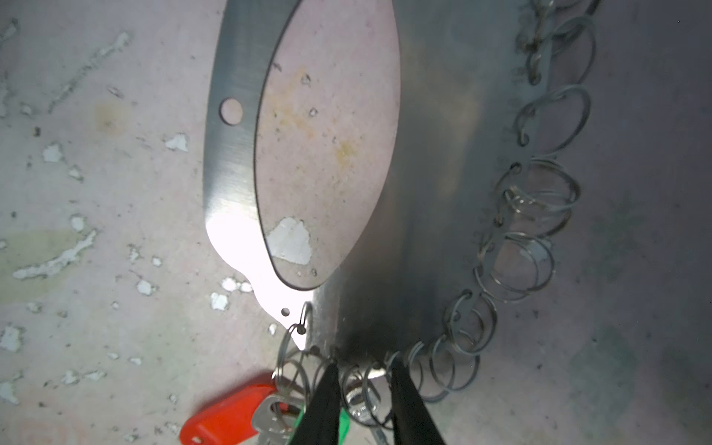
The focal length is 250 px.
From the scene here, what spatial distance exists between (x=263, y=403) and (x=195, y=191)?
8.7cm

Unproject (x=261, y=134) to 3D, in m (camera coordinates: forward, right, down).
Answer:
(0.095, -0.038, -0.035)

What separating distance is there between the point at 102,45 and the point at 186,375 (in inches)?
4.88

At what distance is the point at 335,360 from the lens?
10.7 centimetres

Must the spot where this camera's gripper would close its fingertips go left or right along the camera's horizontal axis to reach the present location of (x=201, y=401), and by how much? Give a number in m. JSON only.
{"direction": "left", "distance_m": 0.071}

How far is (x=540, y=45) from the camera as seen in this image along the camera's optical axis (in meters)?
0.091

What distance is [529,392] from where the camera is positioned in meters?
0.111

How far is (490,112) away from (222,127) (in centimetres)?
10.1

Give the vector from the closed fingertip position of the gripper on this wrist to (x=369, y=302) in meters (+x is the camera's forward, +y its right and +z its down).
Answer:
(0.010, 0.004, -0.024)

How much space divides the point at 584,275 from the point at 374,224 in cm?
8.9

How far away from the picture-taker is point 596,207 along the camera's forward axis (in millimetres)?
100

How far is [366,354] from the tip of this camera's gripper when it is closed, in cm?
1.3

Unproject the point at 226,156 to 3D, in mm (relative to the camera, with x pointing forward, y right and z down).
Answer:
(96, -52, -27)

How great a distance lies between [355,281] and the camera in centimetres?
10.3

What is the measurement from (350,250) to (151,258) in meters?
0.081

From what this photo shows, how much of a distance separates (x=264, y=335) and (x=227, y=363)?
0.021m

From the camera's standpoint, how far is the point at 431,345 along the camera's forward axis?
0.352 ft

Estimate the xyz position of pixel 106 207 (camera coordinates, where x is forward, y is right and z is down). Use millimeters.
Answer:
(99, -101, -9)

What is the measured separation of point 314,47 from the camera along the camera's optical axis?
0.298 feet

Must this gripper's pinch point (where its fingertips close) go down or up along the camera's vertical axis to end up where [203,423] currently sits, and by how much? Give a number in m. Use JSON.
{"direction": "down", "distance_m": 0.027}

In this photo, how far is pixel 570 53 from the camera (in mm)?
92

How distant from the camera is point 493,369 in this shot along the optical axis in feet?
0.360
